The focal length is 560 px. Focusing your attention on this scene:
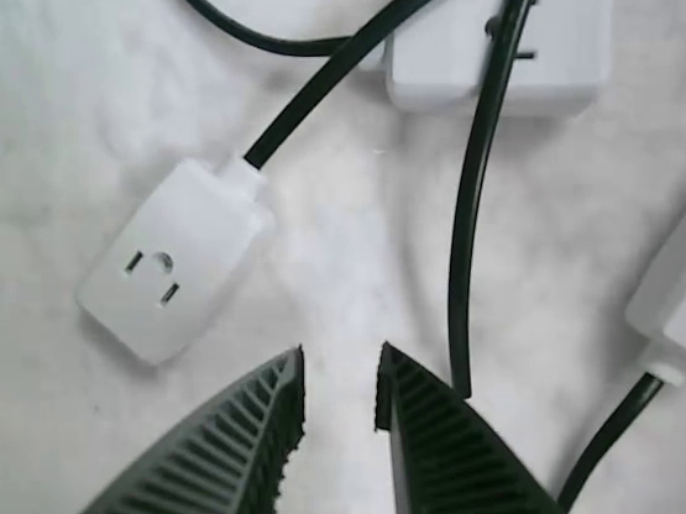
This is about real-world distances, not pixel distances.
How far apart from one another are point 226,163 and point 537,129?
7.1cm

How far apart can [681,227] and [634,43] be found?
0.140 ft

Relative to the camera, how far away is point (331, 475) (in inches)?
5.70

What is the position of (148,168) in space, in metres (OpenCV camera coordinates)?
(-0.048, -0.022, 0.138)

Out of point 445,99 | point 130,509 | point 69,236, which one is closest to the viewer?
point 130,509

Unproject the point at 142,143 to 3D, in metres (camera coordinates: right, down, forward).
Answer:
(-0.049, -0.028, 0.137)

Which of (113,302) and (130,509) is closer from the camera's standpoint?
(130,509)

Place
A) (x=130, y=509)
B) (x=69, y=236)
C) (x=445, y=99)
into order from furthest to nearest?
1. (x=69, y=236)
2. (x=445, y=99)
3. (x=130, y=509)

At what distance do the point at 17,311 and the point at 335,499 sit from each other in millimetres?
96

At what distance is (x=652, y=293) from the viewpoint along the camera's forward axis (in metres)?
0.132

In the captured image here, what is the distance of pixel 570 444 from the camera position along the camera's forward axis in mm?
139

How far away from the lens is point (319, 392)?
14.2 centimetres

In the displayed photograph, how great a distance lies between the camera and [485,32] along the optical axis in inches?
4.43

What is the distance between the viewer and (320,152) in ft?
0.441

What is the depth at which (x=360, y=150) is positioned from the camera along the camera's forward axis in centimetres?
13.4

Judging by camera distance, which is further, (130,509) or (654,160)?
(654,160)

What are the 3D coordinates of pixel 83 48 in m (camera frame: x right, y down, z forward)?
(-0.063, -0.051, 0.135)

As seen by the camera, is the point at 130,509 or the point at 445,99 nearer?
the point at 130,509

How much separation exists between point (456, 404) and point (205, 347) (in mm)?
68

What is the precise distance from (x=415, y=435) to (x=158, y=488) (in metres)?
0.042

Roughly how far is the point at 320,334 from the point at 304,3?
79mm

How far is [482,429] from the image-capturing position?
98 millimetres

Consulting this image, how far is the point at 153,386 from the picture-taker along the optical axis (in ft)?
0.475
